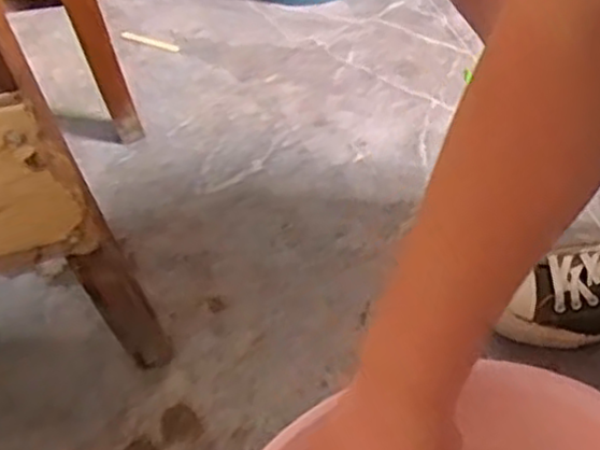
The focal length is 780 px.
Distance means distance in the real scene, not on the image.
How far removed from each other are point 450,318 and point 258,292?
0.419 meters

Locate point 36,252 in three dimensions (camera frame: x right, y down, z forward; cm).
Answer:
(-18.6, 1.8, 62.0)

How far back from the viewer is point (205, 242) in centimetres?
87.5

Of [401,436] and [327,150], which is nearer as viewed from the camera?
[401,436]

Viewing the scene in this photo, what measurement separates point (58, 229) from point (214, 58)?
0.547m

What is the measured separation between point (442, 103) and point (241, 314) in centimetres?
37.6

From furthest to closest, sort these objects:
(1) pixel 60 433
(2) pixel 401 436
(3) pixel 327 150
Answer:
(3) pixel 327 150
(1) pixel 60 433
(2) pixel 401 436

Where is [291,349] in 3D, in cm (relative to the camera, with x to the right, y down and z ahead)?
(-0.3, 11.9, 77.6)

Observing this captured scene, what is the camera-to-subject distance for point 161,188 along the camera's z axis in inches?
36.95

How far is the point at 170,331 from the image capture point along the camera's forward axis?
2.703ft

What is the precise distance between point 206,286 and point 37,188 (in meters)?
0.294

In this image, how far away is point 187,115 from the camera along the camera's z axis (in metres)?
1.009

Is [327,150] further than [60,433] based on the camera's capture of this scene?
Yes

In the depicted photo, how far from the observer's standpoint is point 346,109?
99.6cm

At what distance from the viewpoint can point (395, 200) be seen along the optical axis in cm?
87.9

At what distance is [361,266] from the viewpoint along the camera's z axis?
82.5 centimetres

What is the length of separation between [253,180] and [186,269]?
13.6 cm

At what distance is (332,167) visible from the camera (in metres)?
0.930

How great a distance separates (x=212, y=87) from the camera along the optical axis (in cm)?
104.4

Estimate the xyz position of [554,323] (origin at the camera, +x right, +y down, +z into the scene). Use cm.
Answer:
(23.7, 9.2, 69.8)

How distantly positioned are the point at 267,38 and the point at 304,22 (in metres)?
0.066

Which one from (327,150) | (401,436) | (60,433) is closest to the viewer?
(401,436)
